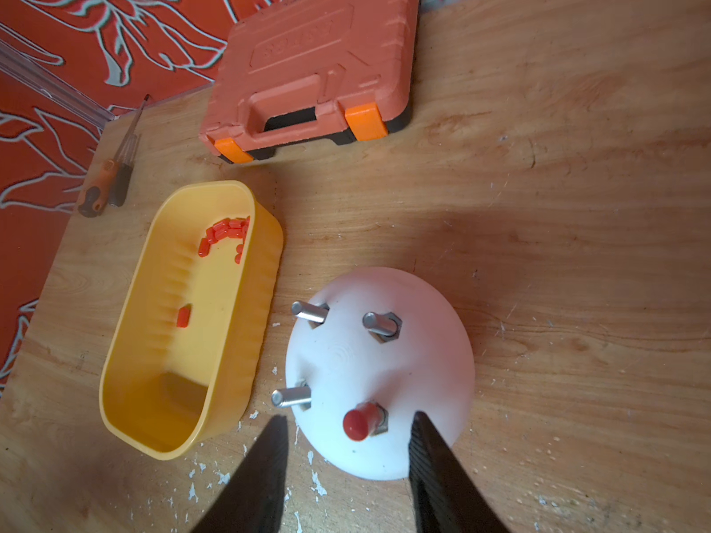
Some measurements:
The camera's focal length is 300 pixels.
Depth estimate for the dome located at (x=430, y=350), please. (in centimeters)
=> 14.9 cm
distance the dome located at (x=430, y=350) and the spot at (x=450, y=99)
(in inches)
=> 10.1 in
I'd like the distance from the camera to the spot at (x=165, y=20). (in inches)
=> 17.7 in
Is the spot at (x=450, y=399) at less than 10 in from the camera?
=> Yep
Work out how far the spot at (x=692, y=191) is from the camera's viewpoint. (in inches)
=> 8.1 in
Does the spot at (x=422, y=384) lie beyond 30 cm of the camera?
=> Nope
